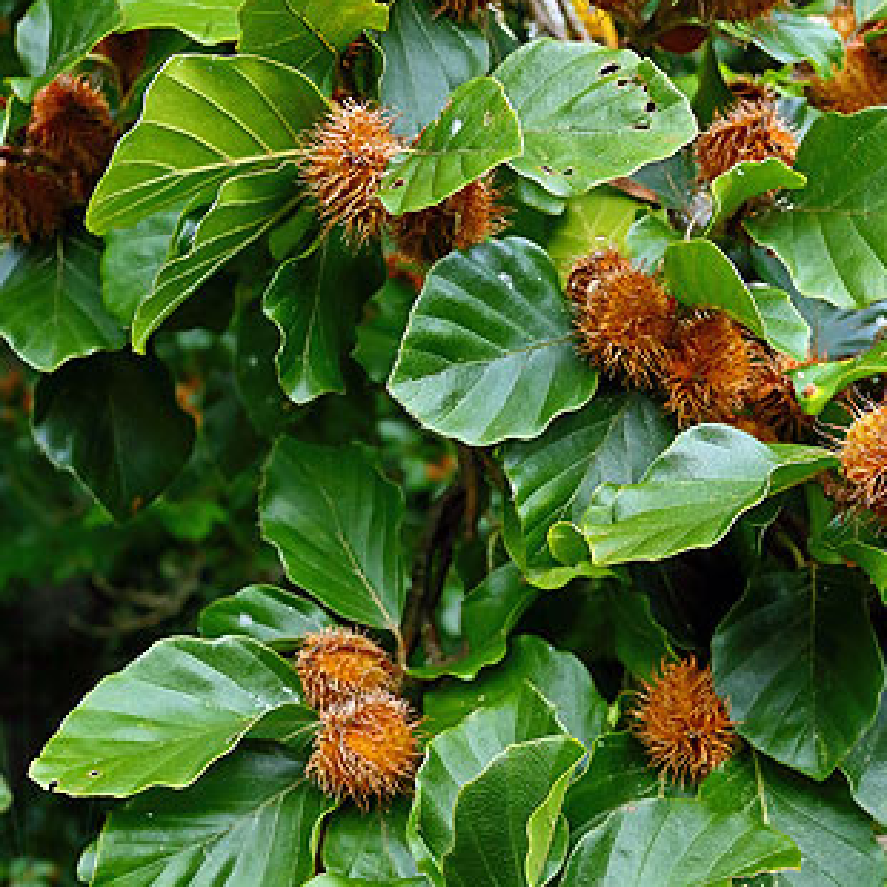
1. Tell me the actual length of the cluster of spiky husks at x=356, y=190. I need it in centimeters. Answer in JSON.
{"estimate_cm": 4.4}
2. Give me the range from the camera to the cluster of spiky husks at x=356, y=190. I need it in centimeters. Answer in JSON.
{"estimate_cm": 47.6}
